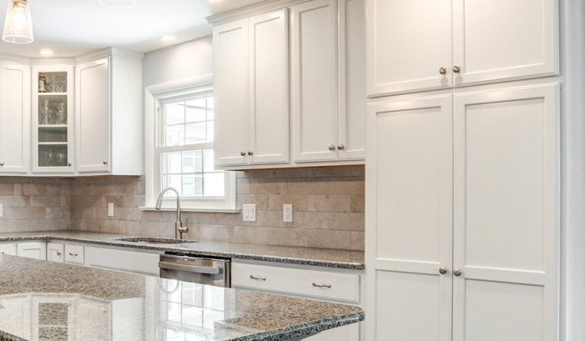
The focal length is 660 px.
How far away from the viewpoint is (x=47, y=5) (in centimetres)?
383

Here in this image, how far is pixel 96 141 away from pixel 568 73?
11.3 feet

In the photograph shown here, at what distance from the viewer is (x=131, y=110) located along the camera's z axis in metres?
5.04

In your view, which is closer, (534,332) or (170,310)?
(170,310)

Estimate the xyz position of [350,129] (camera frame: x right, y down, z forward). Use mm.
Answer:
(291, -211, 3581)

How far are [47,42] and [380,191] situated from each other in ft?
9.61

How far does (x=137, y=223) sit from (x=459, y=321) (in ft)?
9.82

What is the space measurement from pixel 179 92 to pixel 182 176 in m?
0.62

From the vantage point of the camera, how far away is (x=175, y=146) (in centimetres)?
492

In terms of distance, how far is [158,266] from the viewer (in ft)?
13.0

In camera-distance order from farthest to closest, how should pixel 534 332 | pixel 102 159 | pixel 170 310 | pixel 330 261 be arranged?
1. pixel 102 159
2. pixel 330 261
3. pixel 534 332
4. pixel 170 310

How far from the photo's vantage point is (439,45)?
9.77ft

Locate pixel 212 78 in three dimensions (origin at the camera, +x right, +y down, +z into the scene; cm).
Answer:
(-57, -63, 457)

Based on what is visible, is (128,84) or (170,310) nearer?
(170,310)

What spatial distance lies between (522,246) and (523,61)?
2.38 ft

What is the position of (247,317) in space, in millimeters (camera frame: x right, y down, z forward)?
(-123, 393, 1730)

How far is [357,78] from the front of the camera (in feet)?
11.7

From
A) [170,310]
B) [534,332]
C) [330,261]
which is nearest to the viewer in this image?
[170,310]

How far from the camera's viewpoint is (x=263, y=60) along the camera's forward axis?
12.9ft

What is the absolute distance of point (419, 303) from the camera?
117 inches

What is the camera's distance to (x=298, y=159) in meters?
3.78

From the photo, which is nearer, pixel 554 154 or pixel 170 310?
pixel 170 310

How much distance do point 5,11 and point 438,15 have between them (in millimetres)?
2584
